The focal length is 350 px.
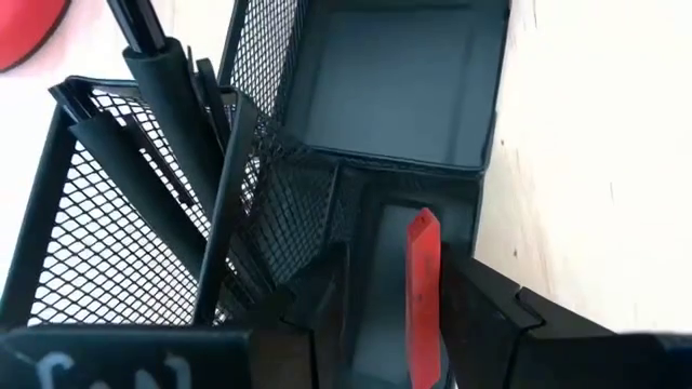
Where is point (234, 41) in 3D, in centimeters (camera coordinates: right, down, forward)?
(-4.7, -6.4, 14.1)

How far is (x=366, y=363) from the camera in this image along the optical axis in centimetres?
15.1

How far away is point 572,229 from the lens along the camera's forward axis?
0.452ft

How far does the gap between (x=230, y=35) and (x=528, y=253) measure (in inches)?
5.87

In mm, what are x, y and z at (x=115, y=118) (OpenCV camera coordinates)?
(-62, -21, 92)

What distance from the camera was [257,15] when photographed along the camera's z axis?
0.494ft

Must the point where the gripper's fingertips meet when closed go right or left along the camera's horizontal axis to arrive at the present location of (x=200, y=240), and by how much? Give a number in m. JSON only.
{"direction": "left", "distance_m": 0.057}

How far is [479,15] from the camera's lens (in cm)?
15.9

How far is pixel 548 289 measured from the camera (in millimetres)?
137

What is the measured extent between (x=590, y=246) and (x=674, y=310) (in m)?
0.033

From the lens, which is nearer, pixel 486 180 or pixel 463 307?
pixel 463 307

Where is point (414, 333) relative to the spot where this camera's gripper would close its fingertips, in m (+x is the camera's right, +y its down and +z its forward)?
(0.007, 0.016, -0.018)

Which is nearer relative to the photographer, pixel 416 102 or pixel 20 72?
pixel 416 102

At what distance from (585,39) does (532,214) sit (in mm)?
78

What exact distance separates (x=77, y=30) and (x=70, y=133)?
215 mm

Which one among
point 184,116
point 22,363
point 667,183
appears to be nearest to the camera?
point 22,363

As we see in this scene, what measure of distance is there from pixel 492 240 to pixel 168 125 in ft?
0.412

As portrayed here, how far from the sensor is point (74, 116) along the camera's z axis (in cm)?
8.8

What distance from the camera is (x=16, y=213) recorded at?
9.04 inches

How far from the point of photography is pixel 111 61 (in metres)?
0.227

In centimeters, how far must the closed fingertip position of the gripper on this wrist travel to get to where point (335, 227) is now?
4.1

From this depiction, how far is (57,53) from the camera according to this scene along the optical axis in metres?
0.243

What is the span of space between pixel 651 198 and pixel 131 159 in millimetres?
179

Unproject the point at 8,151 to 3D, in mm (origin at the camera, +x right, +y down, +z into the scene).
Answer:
(-238, -33, 241)

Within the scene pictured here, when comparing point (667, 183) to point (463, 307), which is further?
point (667, 183)

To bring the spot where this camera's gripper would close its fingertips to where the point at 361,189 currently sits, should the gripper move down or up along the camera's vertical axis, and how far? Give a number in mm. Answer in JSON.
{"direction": "up", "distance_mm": 23}

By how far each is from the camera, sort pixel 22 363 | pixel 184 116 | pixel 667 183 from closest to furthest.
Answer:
pixel 22 363 → pixel 184 116 → pixel 667 183
